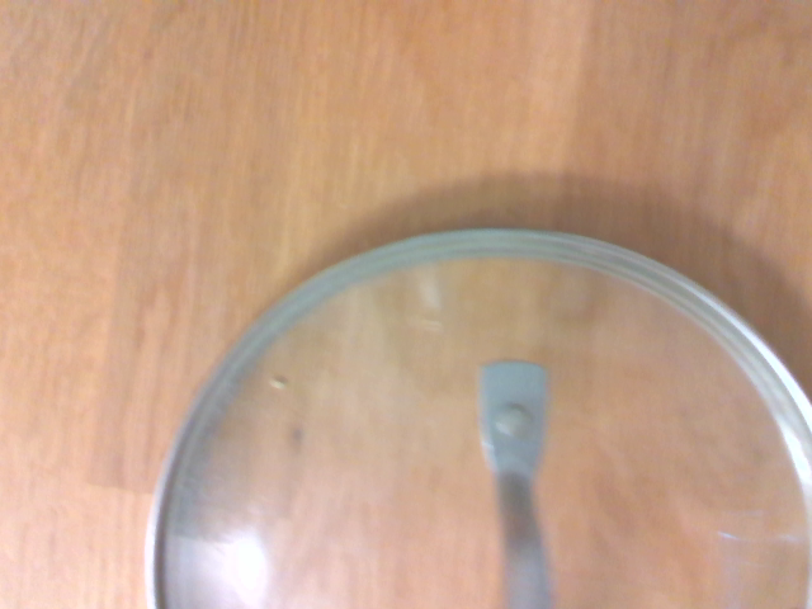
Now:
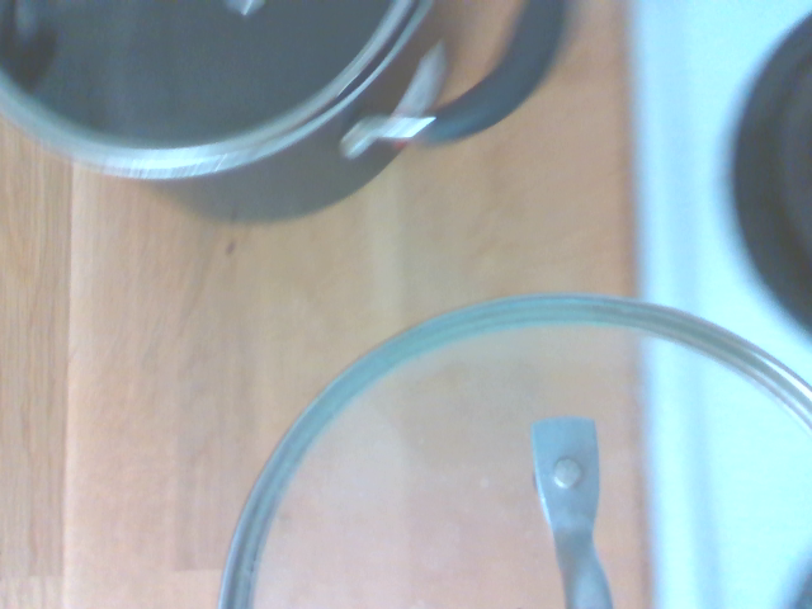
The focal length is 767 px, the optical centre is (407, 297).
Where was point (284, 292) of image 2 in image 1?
[367, 23]
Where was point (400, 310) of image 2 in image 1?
[580, 111]
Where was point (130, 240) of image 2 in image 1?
out of view
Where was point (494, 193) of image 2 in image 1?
out of view
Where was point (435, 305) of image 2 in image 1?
[650, 117]
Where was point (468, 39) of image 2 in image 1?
out of view
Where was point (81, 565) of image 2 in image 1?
out of view
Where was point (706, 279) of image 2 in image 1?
out of view
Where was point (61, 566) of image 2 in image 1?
out of view
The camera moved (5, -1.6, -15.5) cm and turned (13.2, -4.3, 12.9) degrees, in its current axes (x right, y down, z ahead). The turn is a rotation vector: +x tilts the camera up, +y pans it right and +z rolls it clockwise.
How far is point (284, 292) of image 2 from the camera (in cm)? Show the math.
Same point in image 1: (367, 23)
Lens distortion: small
With the camera's turn undone = (367, 23) rotated by (-13.2, 4.3, -12.9) degrees = (387, 218)
Shift in x = 387 - 284 = 103 px
Pixels from centre = 387 - 407 = -20 px
Depth = (focal length * move right - pixels from centre * move ahead) / shift = (767 * 5 - (-20) * (-15.5)) / 103 = (3835 - 310) / 103 = 3525 / 103 = 34.2 cm
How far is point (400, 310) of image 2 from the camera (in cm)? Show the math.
Same point in image 1: (580, 111)
Lens distortion: small
With the camera's turn undone = (580, 111) rotated by (-13.2, 4.3, -12.9) degrees = (608, 249)
Shift in x = 608 - 400 = 208 px
Pixels from centre = 608 - 407 = 201 px
Depth = (focal length * move right - pixels from centre * move ahead) / shift = (767 * 5 - 201 * (-15.5)) / 208 = (3835 - (-3115.5)) / 208 = 6950.5 / 208 = 33.4 cm
